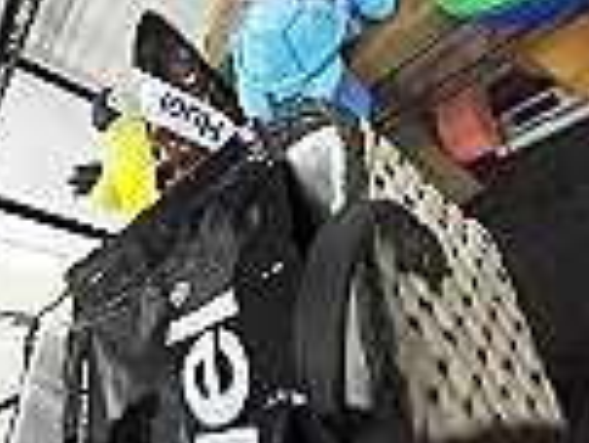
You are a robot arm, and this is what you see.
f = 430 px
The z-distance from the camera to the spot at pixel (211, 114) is 62.4 cm.
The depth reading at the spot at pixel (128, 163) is 67.7 cm.
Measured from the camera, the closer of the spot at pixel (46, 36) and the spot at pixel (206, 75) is the spot at pixel (206, 75).
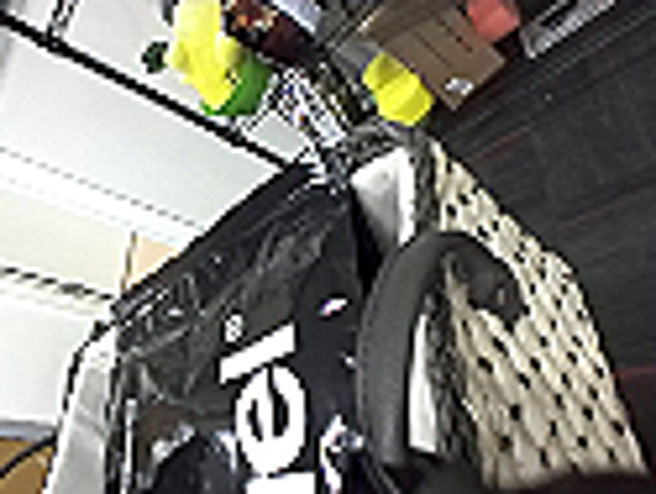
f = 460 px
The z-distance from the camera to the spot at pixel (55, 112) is 147.8 cm.
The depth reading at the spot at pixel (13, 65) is 129.0 cm.
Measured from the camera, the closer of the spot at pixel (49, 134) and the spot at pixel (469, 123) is the spot at pixel (469, 123).
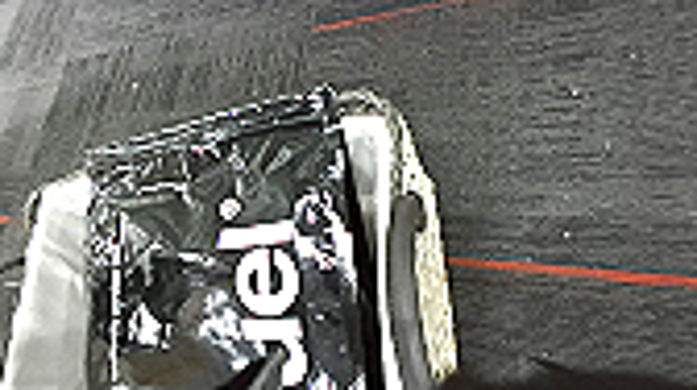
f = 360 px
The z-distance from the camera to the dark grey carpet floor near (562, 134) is 35.6 cm.
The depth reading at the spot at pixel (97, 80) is 72.2 cm.
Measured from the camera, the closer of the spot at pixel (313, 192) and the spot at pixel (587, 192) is the spot at pixel (313, 192).
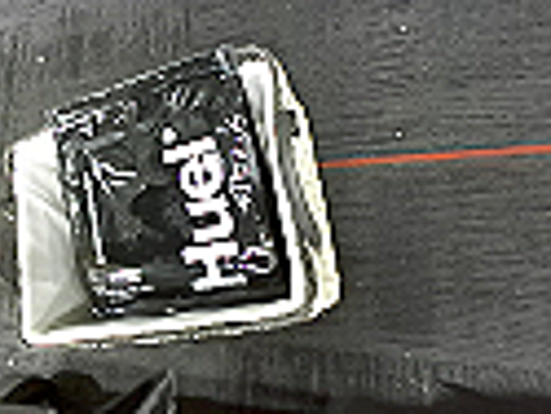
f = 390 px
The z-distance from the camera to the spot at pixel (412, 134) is 52.0 cm.
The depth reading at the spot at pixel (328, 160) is 54.6 cm.
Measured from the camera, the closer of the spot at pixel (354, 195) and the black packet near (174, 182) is the black packet near (174, 182).
